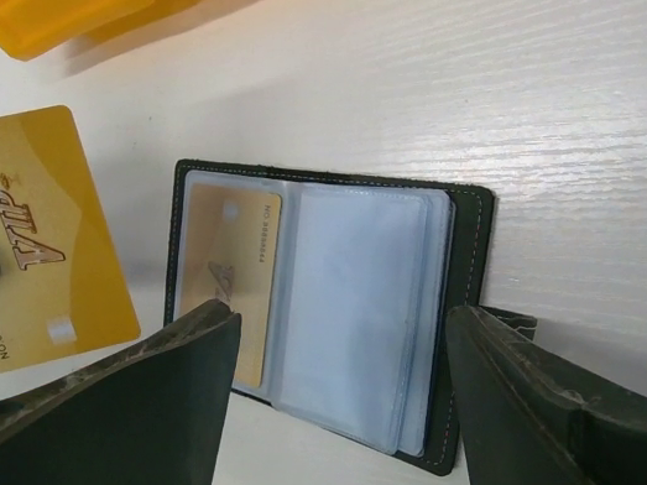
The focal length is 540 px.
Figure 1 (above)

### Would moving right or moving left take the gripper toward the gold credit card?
left

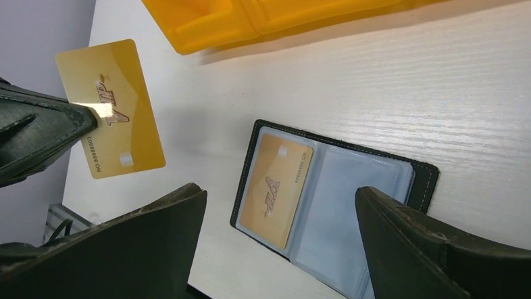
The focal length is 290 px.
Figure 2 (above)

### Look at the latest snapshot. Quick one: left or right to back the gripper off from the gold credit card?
right

